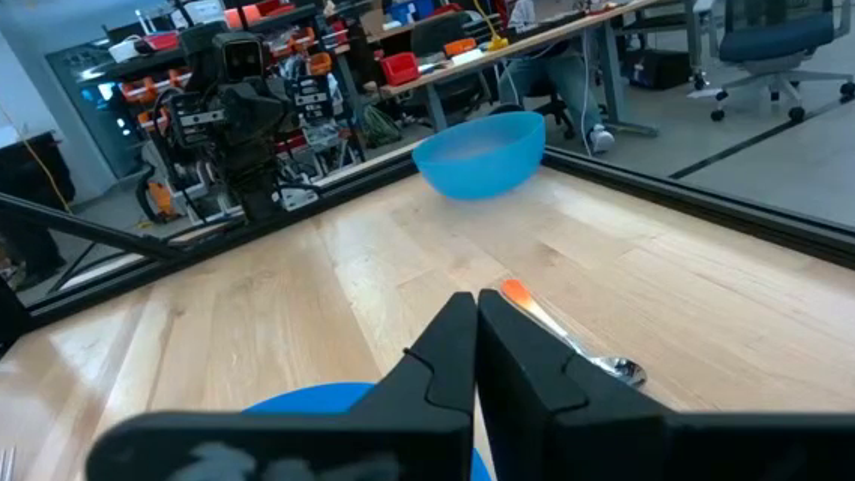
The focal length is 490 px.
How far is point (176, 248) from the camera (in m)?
0.698
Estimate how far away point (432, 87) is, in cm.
254.2
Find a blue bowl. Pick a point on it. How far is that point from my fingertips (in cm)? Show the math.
Where the fingertips would meet: pixel (472, 309), depth: about 10.9 cm
Blue bowl: pixel (490, 166), depth: about 56.0 cm
Forward = object depth - fingertip depth = 56.0 - 10.9 = 45.1 cm
Right of the fingertips: about 6.5 cm
Down from the fingertips: about -8.8 cm
Straight-line distance = sqrt(forward^2 + right^2 + down^2) = sqrt(45.1^2 + 6.5^2 + (-8.8)^2) = 46.4 cm
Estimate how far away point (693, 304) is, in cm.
33.2
